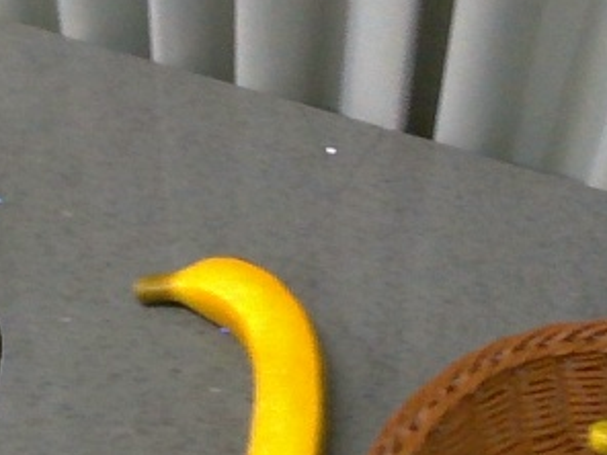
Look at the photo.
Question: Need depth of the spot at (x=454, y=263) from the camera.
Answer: 52.8 cm

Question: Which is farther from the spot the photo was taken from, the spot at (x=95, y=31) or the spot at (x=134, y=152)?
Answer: the spot at (x=95, y=31)

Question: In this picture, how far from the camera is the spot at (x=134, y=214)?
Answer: 54.5 cm

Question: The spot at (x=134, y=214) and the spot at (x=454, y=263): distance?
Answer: 21.1 cm

